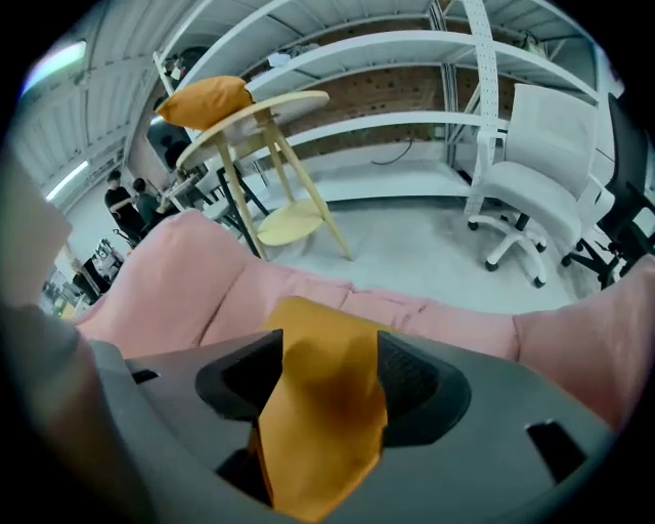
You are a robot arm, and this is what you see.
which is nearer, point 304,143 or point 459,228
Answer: Point 459,228
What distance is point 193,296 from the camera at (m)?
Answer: About 0.172 meters
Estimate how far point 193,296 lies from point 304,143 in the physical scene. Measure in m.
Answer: About 1.657 meters
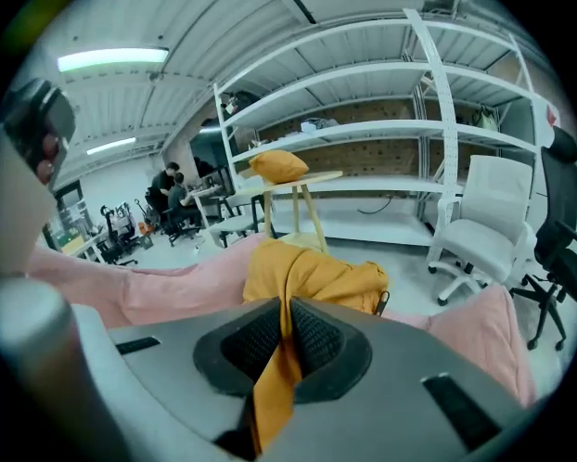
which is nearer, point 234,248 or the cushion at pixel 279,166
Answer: Point 234,248
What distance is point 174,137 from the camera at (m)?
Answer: About 2.922 meters
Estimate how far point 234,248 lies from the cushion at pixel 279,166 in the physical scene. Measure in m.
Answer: About 0.304 meters
